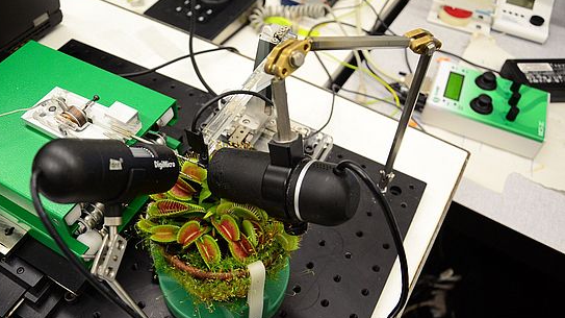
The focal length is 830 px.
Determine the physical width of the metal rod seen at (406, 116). roughly 0.8 cm
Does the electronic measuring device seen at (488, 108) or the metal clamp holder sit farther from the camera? That's the electronic measuring device.
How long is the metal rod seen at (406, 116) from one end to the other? 12.9 cm, roughly.
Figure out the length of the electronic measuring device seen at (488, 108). Somewhere around 13.2 cm.
